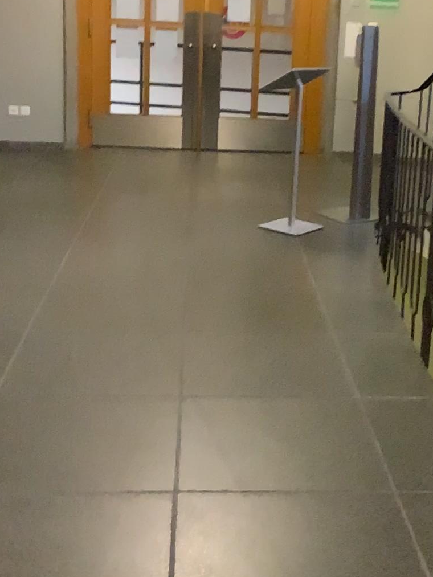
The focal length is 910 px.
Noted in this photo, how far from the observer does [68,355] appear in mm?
3797

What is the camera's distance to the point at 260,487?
9.43 feet

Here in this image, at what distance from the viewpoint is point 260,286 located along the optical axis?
4.66 metres

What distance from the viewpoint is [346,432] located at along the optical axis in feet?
10.6

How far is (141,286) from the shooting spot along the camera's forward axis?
4.59 m

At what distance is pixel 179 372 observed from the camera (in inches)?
145

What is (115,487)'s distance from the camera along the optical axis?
2.86 m

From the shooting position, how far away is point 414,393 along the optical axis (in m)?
3.57

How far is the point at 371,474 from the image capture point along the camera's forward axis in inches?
117
